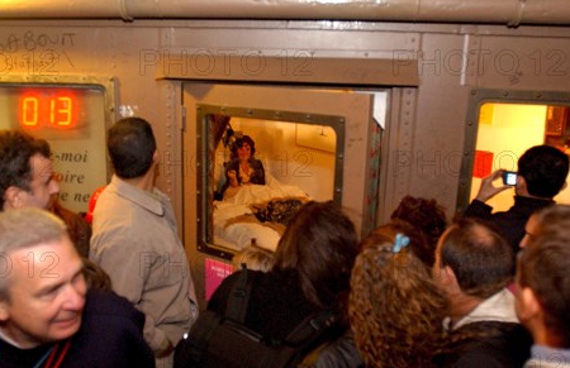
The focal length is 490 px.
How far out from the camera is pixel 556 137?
14.1 feet

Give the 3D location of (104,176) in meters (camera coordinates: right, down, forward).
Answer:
(-1.36, -0.06, 3.59)

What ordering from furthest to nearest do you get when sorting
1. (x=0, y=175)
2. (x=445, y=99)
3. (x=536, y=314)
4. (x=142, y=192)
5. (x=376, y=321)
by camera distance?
1. (x=445, y=99)
2. (x=142, y=192)
3. (x=0, y=175)
4. (x=376, y=321)
5. (x=536, y=314)

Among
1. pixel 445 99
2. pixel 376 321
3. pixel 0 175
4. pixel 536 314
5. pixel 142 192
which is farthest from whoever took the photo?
pixel 445 99

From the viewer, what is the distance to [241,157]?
3810 millimetres

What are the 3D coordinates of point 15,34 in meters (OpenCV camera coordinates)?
(-1.86, -1.03, 3.29)

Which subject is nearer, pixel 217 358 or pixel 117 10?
pixel 217 358

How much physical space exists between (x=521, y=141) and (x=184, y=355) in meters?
3.63

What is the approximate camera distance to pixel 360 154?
287cm

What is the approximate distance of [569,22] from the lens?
251 cm

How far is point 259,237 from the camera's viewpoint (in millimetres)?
3574

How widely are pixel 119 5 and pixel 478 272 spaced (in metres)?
2.49

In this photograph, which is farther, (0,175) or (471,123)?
(471,123)

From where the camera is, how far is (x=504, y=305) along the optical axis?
5.90 feet

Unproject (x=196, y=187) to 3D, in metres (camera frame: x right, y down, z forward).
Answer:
(-0.62, 0.03, 3.39)

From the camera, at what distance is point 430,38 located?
2909 mm

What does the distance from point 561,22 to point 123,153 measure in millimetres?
2333

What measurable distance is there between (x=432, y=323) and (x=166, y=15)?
2.30m

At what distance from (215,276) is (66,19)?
2.04 m

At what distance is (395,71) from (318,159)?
1.13m

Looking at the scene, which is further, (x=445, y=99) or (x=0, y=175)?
(x=445, y=99)

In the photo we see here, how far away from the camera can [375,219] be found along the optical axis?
10.3 feet

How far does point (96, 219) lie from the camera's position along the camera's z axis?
247cm
